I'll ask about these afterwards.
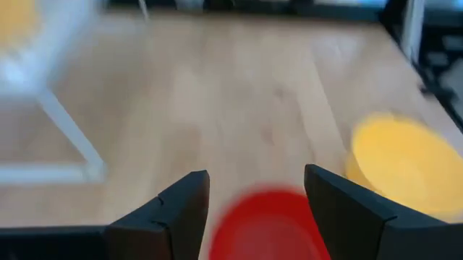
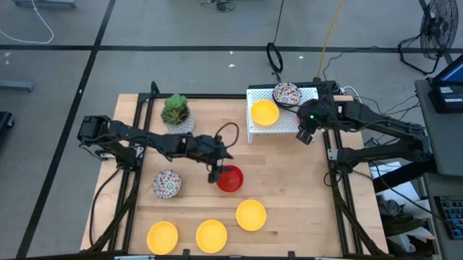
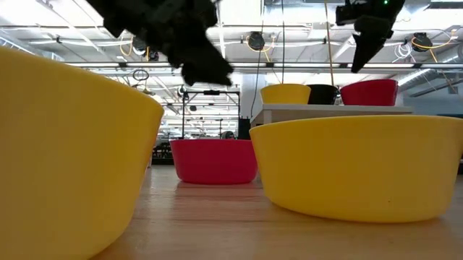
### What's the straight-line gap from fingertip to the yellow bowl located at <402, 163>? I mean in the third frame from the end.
26.6 cm

